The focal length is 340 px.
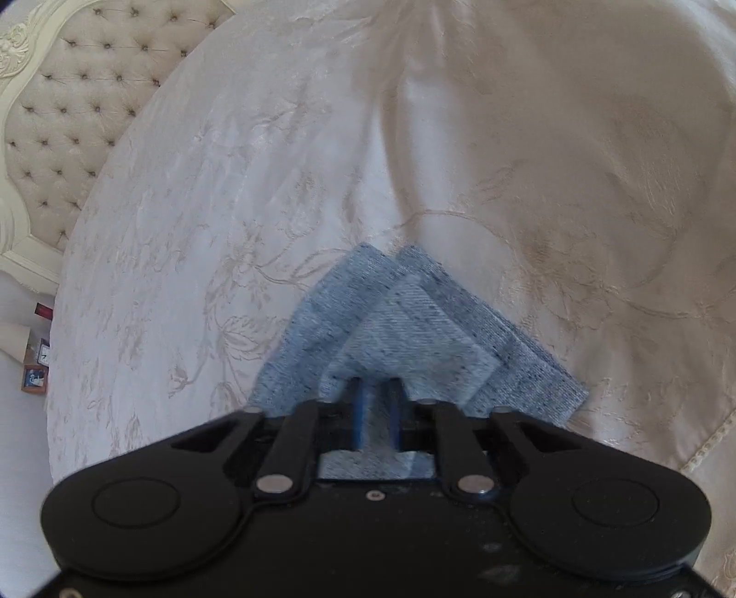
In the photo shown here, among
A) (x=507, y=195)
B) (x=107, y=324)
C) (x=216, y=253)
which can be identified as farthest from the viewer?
(x=107, y=324)

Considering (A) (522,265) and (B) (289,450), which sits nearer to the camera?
(B) (289,450)

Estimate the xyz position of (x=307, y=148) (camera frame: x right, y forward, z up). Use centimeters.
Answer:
(-6.5, 29.7, 15.2)

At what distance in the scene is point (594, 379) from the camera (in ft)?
0.440

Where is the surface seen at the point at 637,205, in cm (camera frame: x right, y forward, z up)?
(12.1, 11.9, 4.7)

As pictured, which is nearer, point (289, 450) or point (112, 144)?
point (289, 450)

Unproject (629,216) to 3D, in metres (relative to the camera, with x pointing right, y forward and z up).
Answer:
(0.119, 0.124, 0.042)

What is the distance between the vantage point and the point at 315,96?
1.075 feet

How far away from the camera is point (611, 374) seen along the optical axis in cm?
12.9

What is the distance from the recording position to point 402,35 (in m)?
0.228

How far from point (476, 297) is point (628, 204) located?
94 mm

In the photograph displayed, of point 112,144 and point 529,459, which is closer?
point 529,459

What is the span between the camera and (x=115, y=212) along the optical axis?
81.2 centimetres

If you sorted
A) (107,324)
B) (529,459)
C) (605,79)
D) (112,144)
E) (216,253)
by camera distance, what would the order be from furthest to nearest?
(112,144) > (107,324) > (216,253) > (605,79) > (529,459)

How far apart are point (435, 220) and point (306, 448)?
0.165 metres

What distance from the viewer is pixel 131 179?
813mm

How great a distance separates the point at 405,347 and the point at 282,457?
88 mm

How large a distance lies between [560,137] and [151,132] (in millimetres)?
1176

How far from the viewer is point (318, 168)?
277 millimetres

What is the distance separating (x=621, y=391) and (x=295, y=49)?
0.615 meters

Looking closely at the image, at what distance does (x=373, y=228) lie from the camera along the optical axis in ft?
0.742

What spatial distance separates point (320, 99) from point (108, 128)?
4.591 ft

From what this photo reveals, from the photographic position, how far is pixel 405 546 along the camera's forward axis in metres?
0.043
